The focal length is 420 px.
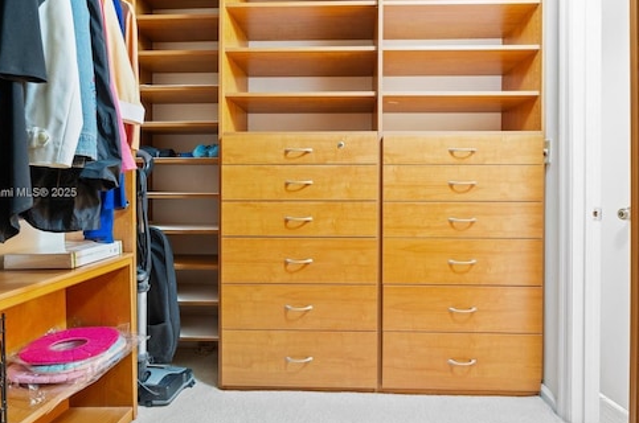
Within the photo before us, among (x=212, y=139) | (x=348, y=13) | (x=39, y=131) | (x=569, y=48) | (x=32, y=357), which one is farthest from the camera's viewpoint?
(x=212, y=139)

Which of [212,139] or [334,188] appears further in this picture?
[212,139]

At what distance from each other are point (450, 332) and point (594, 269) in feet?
2.16

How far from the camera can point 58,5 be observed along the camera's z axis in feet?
3.56

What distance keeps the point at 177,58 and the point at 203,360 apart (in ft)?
5.36

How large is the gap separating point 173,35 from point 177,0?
191mm

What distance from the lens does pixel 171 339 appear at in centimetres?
198

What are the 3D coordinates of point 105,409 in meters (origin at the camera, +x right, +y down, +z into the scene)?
(-0.88, 0.81, 1.79)

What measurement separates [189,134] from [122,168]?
1230mm

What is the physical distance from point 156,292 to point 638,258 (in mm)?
1846

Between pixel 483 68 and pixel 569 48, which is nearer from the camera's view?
pixel 569 48

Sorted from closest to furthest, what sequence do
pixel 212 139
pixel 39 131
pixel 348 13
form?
pixel 39 131 → pixel 348 13 → pixel 212 139

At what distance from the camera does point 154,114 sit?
2501mm

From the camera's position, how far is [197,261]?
2.28m

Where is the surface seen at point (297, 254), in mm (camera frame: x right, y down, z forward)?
(-103, 198, 1972)

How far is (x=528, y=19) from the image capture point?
1.98 metres

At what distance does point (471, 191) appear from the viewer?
1894 mm

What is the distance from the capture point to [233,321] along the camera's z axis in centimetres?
200

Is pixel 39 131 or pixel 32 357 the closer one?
pixel 39 131

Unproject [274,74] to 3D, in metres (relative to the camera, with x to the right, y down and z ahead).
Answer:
(-0.25, -0.78, 2.36)

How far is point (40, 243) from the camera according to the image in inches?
64.8

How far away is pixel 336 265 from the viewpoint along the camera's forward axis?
1963mm

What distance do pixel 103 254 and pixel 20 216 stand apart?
449 mm
